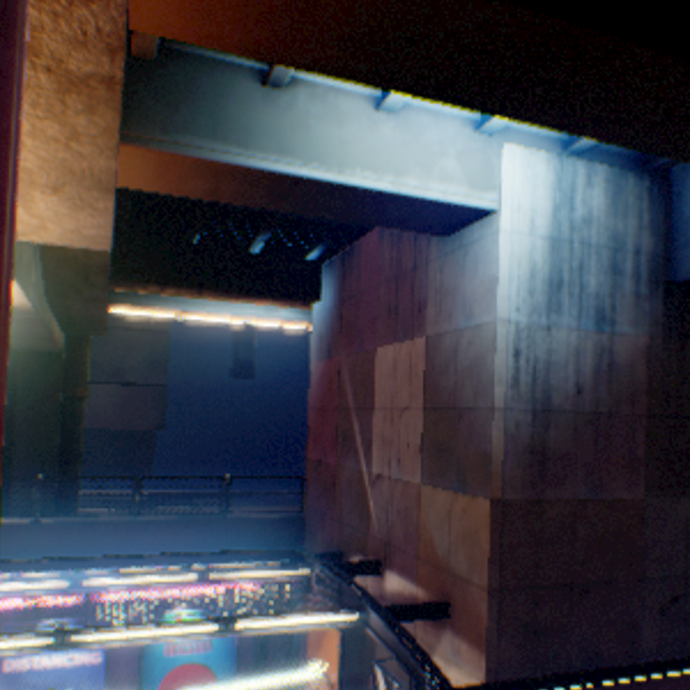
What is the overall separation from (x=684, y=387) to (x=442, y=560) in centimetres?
564

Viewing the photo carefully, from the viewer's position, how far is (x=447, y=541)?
1330 centimetres

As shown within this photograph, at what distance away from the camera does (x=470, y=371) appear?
13.0 meters

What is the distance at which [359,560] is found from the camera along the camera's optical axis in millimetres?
16494

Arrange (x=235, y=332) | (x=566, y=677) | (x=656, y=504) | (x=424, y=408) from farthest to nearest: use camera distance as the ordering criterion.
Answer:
(x=235, y=332) > (x=424, y=408) > (x=656, y=504) > (x=566, y=677)

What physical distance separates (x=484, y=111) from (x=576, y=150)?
15.9ft

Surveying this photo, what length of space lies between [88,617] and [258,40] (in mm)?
18138

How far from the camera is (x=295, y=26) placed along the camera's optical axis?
7152 mm

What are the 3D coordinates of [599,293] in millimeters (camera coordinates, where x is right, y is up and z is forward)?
(4623, 915, 12825)

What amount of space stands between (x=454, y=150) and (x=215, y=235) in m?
11.4

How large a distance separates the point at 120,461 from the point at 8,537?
28441mm

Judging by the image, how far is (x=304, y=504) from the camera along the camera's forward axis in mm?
23289

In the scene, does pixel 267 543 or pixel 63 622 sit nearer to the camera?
pixel 63 622

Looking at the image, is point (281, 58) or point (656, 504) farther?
point (656, 504)

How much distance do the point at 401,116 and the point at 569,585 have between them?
8.36 meters

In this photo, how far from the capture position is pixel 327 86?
11.7 metres

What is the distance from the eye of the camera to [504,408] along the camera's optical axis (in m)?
12.1

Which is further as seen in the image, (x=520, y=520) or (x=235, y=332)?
(x=235, y=332)

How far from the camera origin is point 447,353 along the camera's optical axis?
549 inches

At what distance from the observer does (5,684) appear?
20.3m

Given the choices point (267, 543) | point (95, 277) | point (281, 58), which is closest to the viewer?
point (281, 58)

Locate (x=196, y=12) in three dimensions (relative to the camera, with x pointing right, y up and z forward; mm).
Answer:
(-1260, 2953, 7107)

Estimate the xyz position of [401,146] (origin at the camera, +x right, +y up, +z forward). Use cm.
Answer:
(98, 313, 1196)
